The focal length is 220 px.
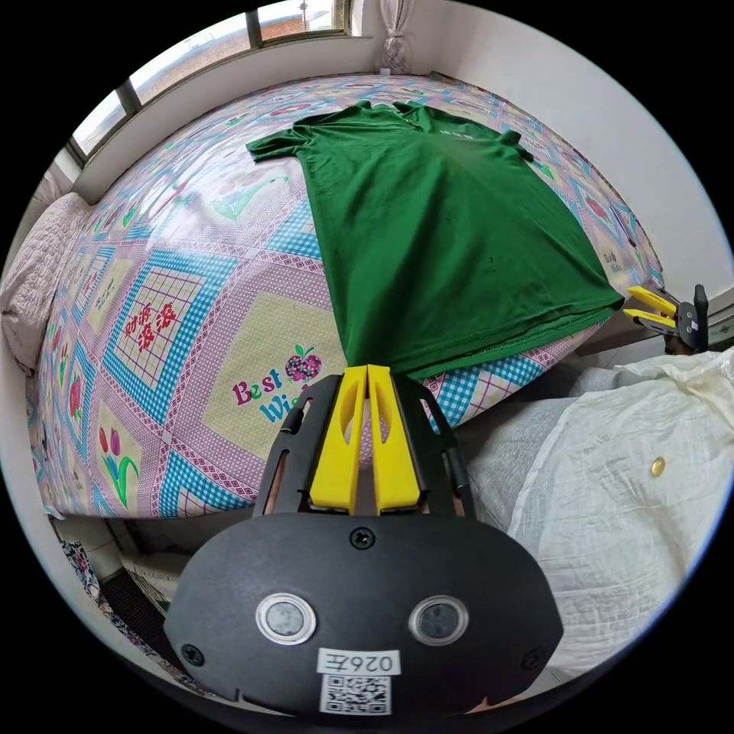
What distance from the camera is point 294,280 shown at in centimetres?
24.1

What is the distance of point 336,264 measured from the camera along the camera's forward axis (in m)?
0.240

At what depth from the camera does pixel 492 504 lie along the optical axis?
199 mm

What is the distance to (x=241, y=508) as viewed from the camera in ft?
0.681

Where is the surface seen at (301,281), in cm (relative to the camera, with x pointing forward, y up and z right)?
(24.0, 11.2, -8.4)

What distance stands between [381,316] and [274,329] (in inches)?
4.89

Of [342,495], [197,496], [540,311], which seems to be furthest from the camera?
[540,311]

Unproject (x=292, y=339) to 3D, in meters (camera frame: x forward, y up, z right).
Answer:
(0.232, 0.038, -0.088)

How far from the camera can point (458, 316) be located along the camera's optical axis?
0.235m

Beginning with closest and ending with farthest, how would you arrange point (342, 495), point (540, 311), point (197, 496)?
point (342, 495)
point (197, 496)
point (540, 311)

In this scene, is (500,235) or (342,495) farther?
(500,235)

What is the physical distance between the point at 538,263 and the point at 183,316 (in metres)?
0.543

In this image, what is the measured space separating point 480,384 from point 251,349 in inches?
10.81

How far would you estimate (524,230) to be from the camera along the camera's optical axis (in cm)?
25.4

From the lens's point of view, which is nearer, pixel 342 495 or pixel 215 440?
pixel 342 495

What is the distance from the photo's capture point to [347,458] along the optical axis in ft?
0.243

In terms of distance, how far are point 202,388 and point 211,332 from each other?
0.072 meters

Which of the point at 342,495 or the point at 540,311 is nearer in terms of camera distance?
the point at 342,495

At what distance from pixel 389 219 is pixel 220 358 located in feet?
0.944

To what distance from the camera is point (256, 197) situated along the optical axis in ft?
0.870

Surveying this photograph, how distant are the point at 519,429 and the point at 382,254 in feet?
0.890

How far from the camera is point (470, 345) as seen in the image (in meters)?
0.232

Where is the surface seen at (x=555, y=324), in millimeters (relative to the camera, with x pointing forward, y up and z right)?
(243, 73, 274)
